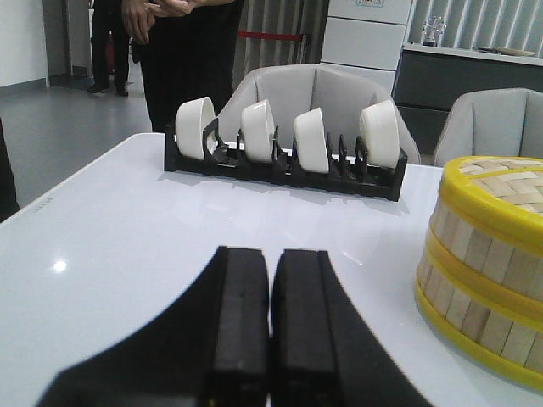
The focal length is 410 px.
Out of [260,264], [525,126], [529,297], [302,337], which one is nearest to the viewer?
[302,337]

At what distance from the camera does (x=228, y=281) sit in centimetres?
9.8

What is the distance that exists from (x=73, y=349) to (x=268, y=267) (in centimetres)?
21.0

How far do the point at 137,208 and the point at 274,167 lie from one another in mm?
239

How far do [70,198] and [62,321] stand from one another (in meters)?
0.26

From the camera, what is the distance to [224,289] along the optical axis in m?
0.09

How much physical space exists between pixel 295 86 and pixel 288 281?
97.8cm

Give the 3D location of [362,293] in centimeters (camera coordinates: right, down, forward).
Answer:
(9.7, 11.7, 44.7)

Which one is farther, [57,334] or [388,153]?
[388,153]

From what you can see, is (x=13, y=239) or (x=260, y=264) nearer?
(x=260, y=264)

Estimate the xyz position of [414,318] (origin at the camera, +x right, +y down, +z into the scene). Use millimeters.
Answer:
(142, 134, 418)

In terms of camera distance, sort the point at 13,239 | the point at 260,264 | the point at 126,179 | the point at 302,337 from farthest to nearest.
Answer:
the point at 126,179
the point at 13,239
the point at 260,264
the point at 302,337

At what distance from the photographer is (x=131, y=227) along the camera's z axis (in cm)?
52.5

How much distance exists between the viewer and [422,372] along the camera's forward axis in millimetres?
353

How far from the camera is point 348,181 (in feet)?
2.31

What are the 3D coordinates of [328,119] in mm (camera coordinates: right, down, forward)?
(140, -161, 1033)

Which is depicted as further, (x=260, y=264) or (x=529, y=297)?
(x=529, y=297)

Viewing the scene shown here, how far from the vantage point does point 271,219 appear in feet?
1.94

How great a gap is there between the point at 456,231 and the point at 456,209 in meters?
0.02

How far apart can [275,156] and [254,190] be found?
0.08 metres

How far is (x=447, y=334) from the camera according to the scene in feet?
1.28

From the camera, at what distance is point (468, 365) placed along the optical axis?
1.205 feet

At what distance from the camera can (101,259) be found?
45.5 centimetres
